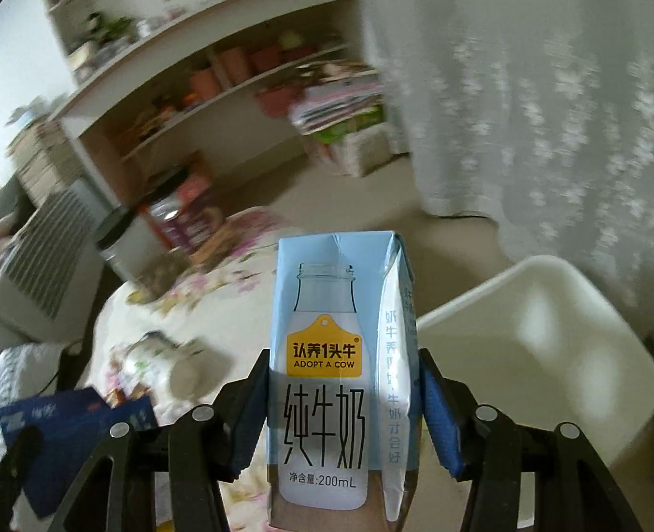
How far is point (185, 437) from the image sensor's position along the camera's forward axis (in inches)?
2.41

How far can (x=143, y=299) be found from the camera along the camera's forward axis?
0.481 metres

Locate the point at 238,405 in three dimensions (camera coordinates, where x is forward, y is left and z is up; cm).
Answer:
(7.9, 2.7, -4.1)

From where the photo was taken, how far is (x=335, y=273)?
11.1cm

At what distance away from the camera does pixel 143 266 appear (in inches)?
17.71

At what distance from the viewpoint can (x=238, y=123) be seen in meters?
1.148

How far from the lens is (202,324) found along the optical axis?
1.263 feet

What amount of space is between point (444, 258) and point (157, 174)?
3.871ft

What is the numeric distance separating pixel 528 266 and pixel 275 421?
1.005 feet

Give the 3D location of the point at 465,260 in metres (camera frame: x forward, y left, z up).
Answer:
(0.619, -0.311, 0.014)

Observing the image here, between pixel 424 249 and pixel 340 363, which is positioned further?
pixel 424 249

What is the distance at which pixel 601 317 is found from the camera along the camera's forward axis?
0.684 ft

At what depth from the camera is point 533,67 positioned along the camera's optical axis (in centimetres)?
25.6

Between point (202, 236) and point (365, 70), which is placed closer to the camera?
point (202, 236)

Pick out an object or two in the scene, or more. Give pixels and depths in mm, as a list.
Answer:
- white bin (541, 352): 348 mm
- paper cup (163, 362): 289 mm

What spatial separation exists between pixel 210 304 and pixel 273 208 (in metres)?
0.736

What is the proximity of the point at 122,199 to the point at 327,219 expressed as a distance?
70.3 cm

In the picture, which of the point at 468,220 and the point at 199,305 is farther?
the point at 468,220
